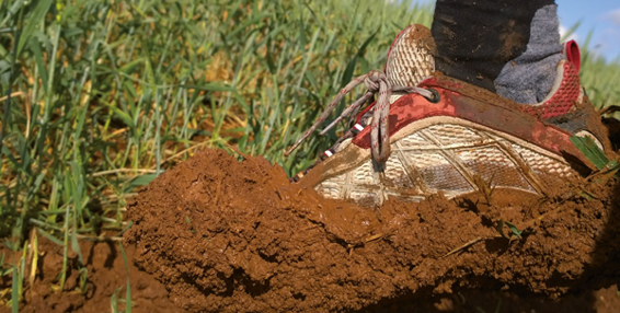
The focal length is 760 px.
Query: Please determine how far apart the shoe tongue located at (411, 57) and the gray sock located at (534, 61) are.
(a) 36.8 cm (b) 17.2 cm (c) 78.4 cm (d) 8.1 cm
Result: d
